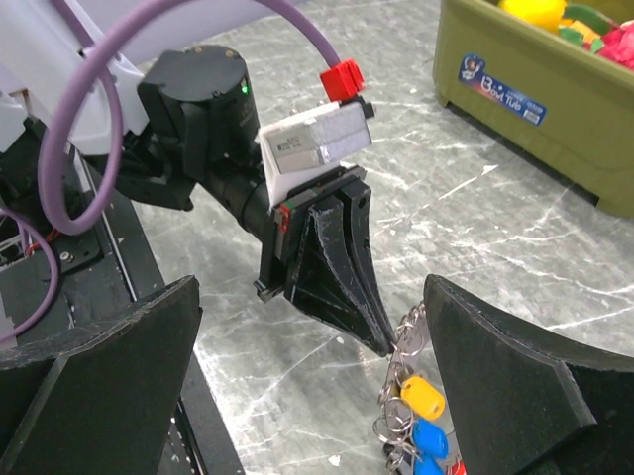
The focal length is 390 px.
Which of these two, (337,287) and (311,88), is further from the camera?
(311,88)

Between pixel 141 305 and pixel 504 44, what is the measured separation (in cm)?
45.1

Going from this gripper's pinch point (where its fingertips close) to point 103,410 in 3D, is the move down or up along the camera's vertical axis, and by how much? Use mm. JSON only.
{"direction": "down", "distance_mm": 20}

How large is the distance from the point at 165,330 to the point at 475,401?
8.9cm

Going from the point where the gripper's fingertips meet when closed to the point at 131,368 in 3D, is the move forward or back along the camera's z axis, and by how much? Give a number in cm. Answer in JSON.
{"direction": "back", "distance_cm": 5.2}

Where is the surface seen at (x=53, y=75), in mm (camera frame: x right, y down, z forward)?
(-169, -100, 240)

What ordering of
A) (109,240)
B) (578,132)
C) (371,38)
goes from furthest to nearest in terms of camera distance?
(371,38) → (109,240) → (578,132)

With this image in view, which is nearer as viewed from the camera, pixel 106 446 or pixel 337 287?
pixel 106 446

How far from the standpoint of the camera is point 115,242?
0.474m

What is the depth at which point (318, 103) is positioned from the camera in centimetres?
58.5

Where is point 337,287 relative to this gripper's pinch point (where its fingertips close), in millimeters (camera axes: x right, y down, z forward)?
(14, 17, 119)

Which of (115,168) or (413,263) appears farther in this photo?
(413,263)

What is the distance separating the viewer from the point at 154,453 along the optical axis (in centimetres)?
10.9

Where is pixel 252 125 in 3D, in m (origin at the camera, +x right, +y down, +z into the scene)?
(-0.049, -0.075, 0.265)

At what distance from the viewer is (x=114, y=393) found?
8.9 cm

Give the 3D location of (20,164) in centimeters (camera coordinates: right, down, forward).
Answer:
(-30.7, -7.1, 38.8)

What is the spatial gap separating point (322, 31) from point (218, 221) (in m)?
0.423

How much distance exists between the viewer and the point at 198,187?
512mm

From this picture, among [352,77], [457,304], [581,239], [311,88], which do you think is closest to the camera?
[457,304]

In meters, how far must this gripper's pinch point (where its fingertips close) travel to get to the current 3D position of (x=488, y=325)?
0.072

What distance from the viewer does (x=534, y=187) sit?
1.583 feet

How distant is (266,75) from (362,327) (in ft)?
1.625

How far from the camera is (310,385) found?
37.2 centimetres

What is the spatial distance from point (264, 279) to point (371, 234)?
20.6 cm

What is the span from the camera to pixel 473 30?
43.7 cm

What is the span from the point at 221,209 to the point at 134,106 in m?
0.226

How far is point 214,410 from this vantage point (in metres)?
0.368
